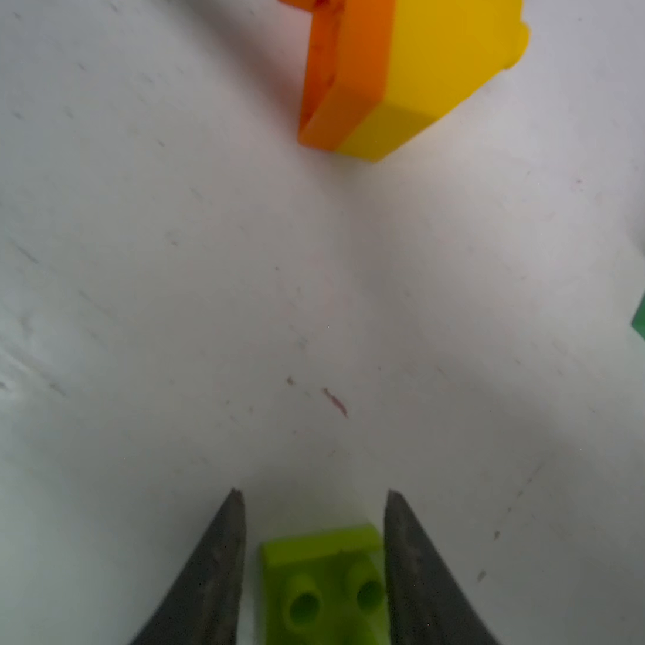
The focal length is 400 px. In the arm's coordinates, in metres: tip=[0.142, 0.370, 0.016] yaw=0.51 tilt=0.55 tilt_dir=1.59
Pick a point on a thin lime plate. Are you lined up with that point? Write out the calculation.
Thin lime plate: at (322, 587)
Going straight down, the gripper lands at: (301, 501)
Gap right in the image ≈ 0.002 m
Gap up in the image ≈ -0.015 m
Image right, in the arm's axes = (cos(yaw), sin(yaw)) = (cos(0.51), sin(0.51)) = (0.873, 0.488)
Image up, in the arm's axes = (-sin(yaw), cos(yaw)) = (-0.488, 0.873)
Move = gap right · image right + gap up · image up = 0.002 · (0.873, 0.488) + (-0.015) · (-0.488, 0.873) = (0.009, -0.012) m
New position = tip + move = (0.142, 0.370) + (0.009, -0.012) = (0.151, 0.358) m
Length of the move = √(0.009² + (-0.012)²) = 0.015 m
Lined up (within 0.02 m)? 0.015 < 0.02, so yes
